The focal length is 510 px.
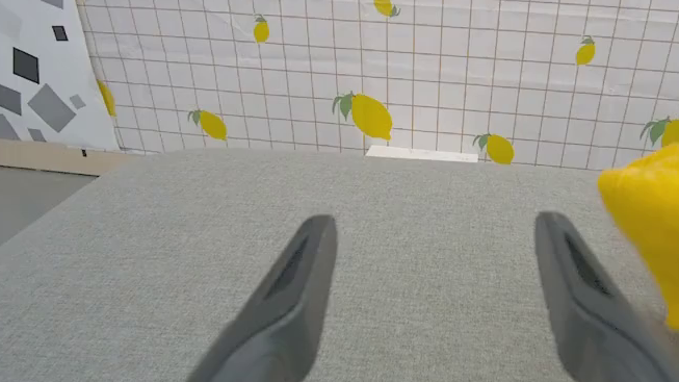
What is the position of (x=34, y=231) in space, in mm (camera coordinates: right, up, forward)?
(-231, -31, 421)

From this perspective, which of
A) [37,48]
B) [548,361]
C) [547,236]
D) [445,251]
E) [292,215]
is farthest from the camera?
[37,48]

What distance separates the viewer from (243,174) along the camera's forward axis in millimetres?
458

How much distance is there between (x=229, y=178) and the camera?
1.485 feet

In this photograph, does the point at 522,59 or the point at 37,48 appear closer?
the point at 522,59

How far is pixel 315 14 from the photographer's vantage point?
0.922m

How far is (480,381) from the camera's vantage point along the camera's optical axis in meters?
0.238

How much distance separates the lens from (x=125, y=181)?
1.559 feet

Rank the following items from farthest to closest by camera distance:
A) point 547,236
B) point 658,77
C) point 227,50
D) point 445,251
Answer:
point 227,50 > point 658,77 > point 445,251 > point 547,236

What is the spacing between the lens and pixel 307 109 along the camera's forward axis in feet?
3.342

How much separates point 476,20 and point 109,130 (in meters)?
0.804

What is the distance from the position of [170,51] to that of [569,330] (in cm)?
106.5

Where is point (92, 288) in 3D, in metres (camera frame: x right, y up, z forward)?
(-0.150, -0.060, 0.334)

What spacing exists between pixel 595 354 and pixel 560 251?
22mm

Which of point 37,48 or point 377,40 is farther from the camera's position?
point 37,48

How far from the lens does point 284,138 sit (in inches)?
41.82

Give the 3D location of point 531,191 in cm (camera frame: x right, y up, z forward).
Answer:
(15.9, 0.1, 40.4)

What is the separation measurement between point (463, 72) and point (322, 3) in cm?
27.6

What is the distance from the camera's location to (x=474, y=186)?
0.415m

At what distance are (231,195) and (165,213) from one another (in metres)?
0.050

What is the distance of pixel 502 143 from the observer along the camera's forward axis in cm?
94.0

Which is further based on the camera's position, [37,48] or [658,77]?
[37,48]

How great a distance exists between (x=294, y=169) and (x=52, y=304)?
8.25 inches
